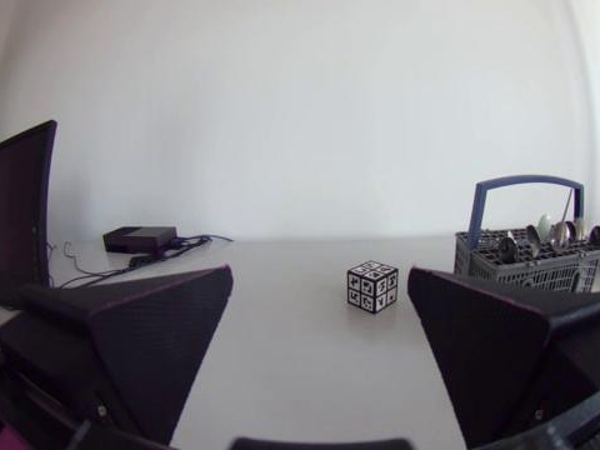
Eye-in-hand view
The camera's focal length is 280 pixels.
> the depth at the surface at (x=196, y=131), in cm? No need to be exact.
80 centimeters
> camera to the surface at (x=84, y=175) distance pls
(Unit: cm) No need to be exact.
92 centimeters
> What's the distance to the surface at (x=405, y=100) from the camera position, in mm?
688 millimeters
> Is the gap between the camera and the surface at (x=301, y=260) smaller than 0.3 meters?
no
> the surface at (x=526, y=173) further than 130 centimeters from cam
no
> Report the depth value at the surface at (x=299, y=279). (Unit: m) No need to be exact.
0.57 meters
